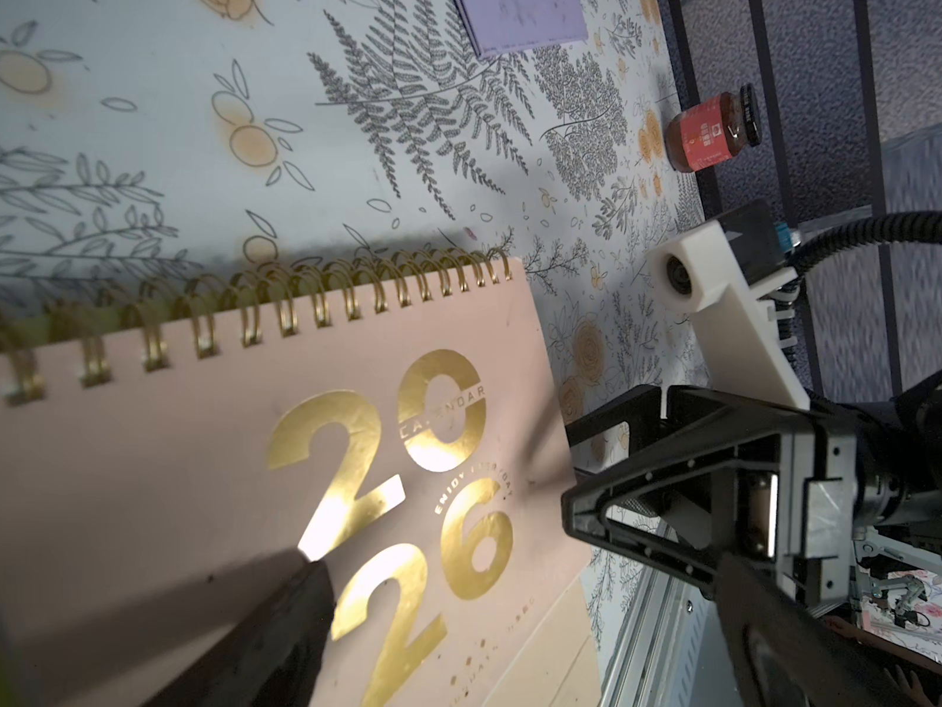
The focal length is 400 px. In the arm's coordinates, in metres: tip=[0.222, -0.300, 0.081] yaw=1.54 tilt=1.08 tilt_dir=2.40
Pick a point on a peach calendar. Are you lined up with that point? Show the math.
Peach calendar: pixel (163, 489)
Spot straight below the gripper: (415, 552)
Error right in the picture ≈ -0.063 m
Error up in the picture ≈ 0.019 m
Picture right, in the arm's axes = (cos(yaw), sin(yaw)) = (cos(1.54), sin(1.54)) = (0.031, 1.000)
Picture up, in the arm's axes = (-sin(yaw), cos(yaw)) = (-1.000, 0.031)
Move = error right * picture right + error up * picture up = -0.063 * (0.031, 1.000) + 0.019 * (-1.000, 0.031) = (-0.021, -0.062) m
New position = tip + move = (0.222, -0.300) + (-0.021, -0.062) = (0.201, -0.362) m
Distance to move = sqrt((-0.021)^2 + (-0.062)^2) = 0.065 m
Lined up (within 0.02 m)? 0.065 >= 0.02, so no
